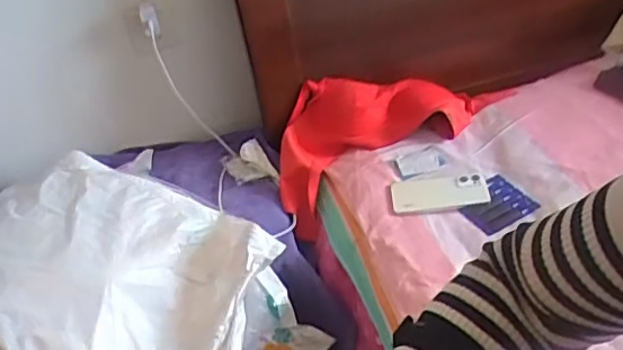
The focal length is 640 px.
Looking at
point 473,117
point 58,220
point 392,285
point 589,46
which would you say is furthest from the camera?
point 589,46

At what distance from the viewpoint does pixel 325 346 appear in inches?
41.90

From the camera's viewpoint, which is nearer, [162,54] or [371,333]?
[371,333]

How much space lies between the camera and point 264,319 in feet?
3.38

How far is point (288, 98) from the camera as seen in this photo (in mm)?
1267

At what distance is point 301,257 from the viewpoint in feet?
3.53

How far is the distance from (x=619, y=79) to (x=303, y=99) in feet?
1.95

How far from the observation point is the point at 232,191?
1182mm

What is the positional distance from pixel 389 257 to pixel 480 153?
0.29 m

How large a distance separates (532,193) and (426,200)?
0.17 metres

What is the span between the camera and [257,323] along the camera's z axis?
3.363 ft

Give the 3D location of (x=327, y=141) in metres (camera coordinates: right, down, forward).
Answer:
(0.029, -0.062, 1.181)

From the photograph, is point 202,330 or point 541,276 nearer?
point 541,276

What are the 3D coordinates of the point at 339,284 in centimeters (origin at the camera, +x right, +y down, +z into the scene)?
(4.8, 18.5, 108.6)

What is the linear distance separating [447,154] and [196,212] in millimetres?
451

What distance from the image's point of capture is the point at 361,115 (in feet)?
3.89

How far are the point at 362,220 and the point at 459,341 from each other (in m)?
0.61

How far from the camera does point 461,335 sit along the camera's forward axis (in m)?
0.44

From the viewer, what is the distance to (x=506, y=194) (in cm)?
104.9

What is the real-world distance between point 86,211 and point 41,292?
0.526ft

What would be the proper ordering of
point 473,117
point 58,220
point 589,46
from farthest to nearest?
point 589,46 > point 473,117 > point 58,220

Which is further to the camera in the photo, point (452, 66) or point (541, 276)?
point (452, 66)

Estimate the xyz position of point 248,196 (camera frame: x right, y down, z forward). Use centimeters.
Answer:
(-11.6, 3.9, 117.7)
